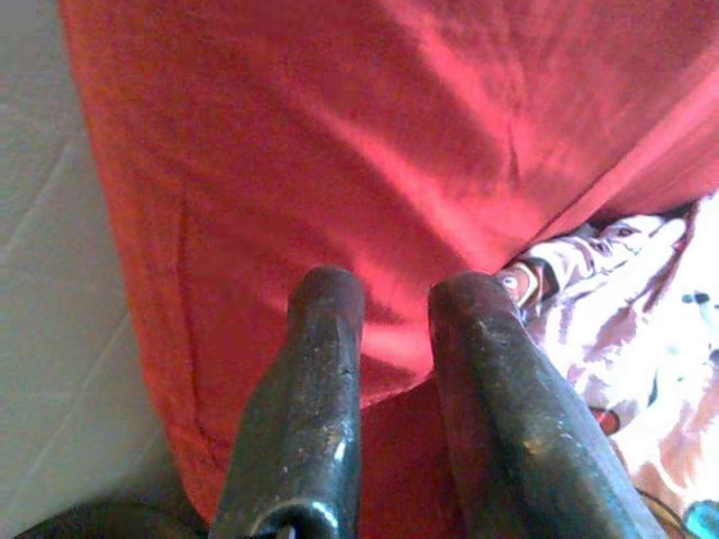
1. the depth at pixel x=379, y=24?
14.0 centimetres.
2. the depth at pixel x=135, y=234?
21.7 centimetres.
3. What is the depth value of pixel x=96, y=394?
43.5 centimetres.
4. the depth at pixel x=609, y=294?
44.0 centimetres.
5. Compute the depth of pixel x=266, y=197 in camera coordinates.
18.4 centimetres.
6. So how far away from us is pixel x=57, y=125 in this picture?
29.4 centimetres.
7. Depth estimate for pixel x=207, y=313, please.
24.2 centimetres.
